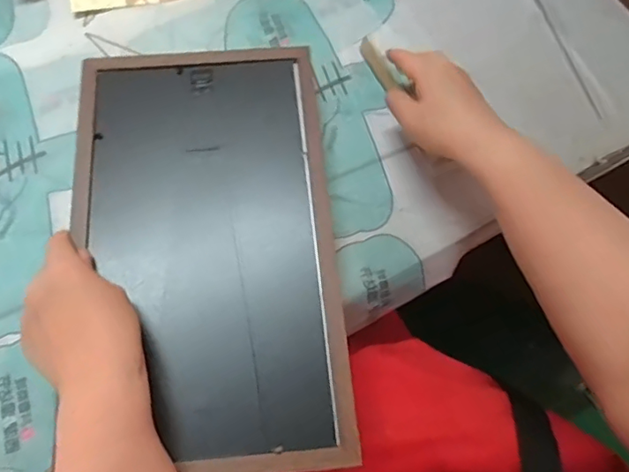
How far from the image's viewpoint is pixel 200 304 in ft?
1.294

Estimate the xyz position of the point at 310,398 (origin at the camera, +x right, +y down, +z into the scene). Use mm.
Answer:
(-3, 112, 373)

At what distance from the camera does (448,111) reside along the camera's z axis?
418 millimetres

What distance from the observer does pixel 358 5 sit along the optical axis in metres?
0.577

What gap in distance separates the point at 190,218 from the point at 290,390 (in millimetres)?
151

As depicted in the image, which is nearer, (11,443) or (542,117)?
(11,443)

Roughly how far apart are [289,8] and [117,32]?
7.03 inches

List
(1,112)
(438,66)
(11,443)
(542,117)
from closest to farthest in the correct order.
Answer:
1. (11,443)
2. (438,66)
3. (1,112)
4. (542,117)

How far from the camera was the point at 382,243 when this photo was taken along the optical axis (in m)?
0.462

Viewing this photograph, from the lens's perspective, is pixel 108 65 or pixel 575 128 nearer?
pixel 108 65

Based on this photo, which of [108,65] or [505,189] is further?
[108,65]

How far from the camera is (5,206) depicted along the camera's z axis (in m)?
0.460

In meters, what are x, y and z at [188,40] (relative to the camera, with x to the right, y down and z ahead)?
(-0.127, -0.197, 0.538)

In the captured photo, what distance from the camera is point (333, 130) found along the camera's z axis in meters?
0.507

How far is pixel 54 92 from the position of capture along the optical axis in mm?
505

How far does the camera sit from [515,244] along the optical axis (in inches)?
16.25

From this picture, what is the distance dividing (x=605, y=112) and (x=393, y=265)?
0.889 feet

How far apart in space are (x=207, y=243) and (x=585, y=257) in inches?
10.52

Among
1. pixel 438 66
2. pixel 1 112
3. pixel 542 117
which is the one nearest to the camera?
pixel 438 66

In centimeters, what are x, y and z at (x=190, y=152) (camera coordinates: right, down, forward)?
(-10.2, -6.9, 44.0)

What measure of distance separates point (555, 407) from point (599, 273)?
0.307m

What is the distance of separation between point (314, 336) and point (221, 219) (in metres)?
0.116

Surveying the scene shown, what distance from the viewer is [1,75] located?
20.13 inches
